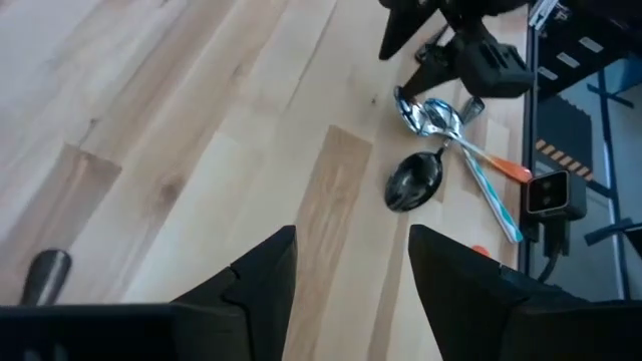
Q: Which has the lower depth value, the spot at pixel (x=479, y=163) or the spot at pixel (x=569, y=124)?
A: The spot at pixel (x=479, y=163) is closest.
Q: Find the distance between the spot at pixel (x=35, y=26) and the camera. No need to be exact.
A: Approximately 25 cm.
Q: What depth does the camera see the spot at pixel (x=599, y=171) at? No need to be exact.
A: 188 cm, roughly.
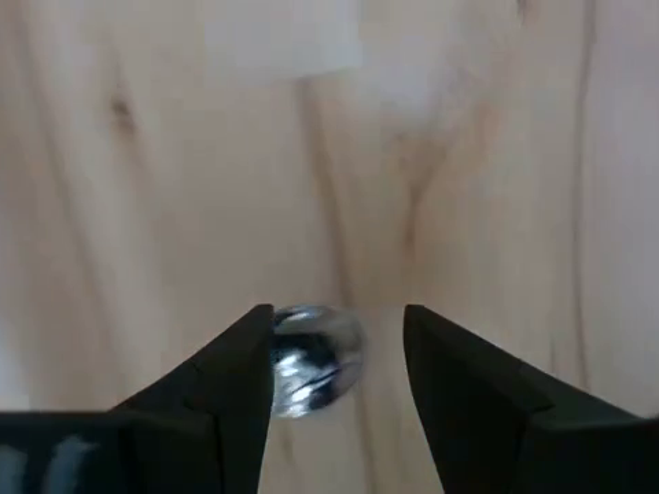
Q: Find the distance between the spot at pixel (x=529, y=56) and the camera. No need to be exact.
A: Approximately 13 cm.
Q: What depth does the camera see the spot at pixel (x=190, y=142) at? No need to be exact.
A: 13 cm, roughly.
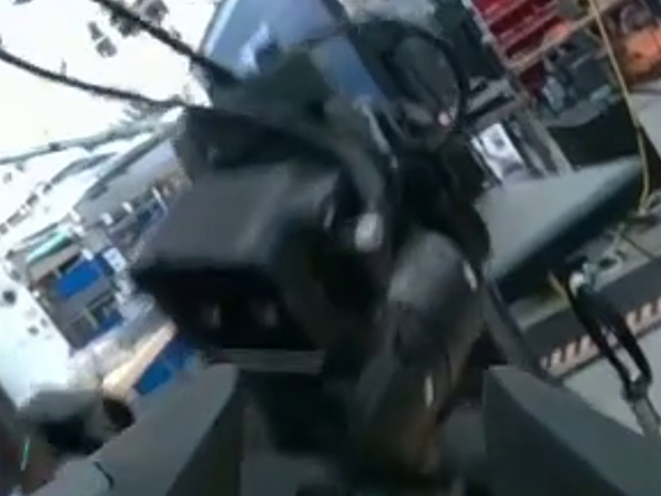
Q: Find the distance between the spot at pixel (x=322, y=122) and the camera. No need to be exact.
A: Approximately 25 cm.
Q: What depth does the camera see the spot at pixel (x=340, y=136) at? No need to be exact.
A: 24 cm, roughly.
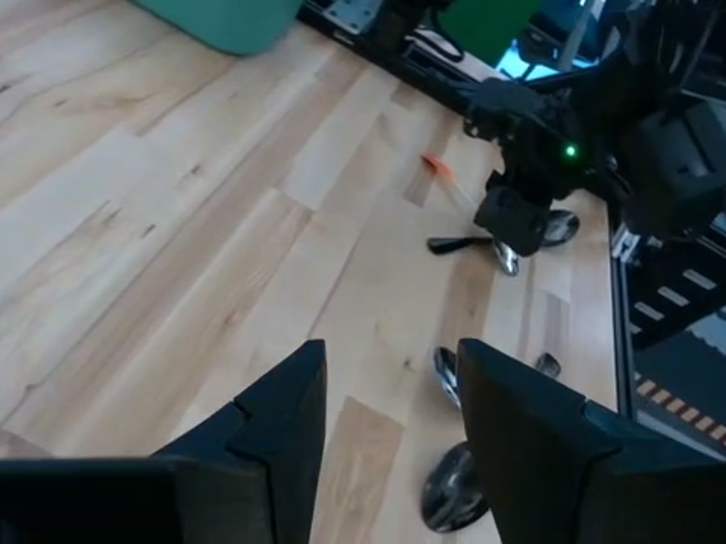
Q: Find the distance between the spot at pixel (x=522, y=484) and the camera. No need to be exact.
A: Approximately 8 cm.
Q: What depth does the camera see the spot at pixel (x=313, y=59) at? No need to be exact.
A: 58 cm, roughly.
